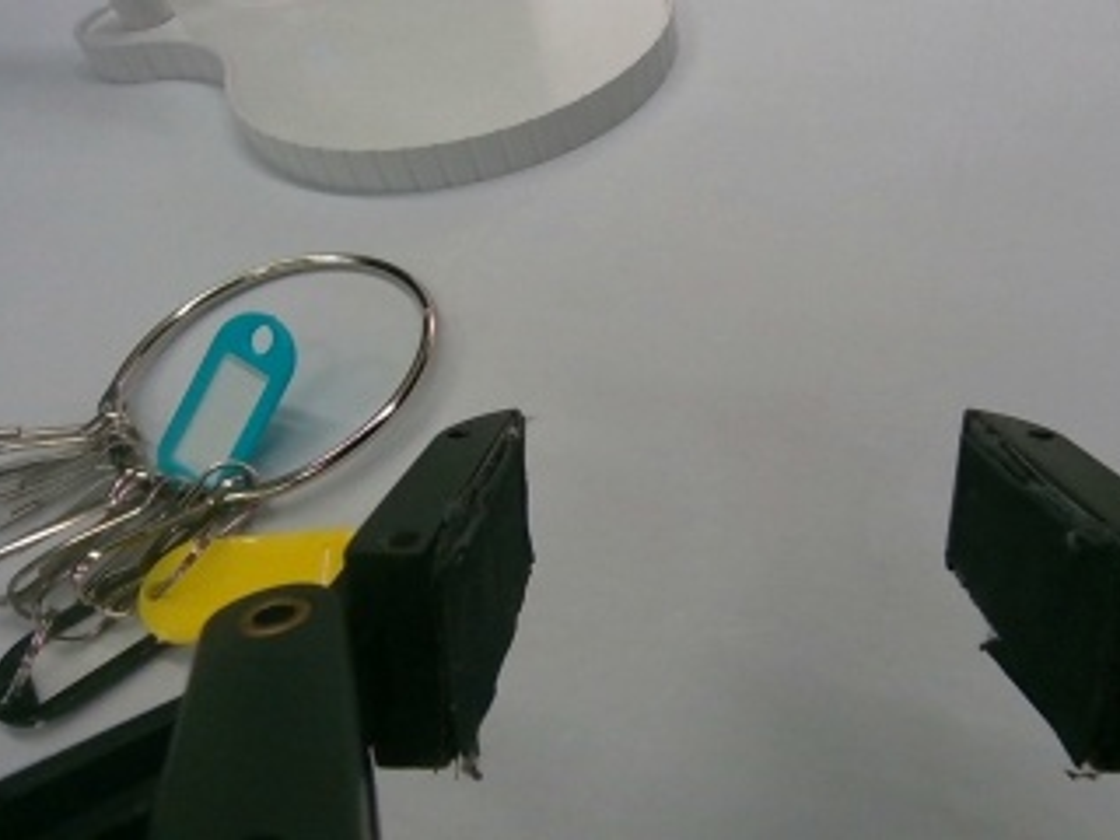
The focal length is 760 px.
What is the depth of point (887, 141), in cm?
24.3
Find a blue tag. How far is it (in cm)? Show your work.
Pixel: (225, 411)
Endpoints: (193, 478), (271, 321)
Size in pixels = sqrt((271 - 193)^2 + (478 - 321)^2) = 175 px
Physical size ≈ 4.3 cm
Distance = focal length * physical size / size in pixels = 760 * 4.3 / 175 = 18.7 cm
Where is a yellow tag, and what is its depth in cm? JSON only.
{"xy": [250, 565], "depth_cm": 15.9}
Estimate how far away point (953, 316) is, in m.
0.195
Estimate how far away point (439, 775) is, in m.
0.138
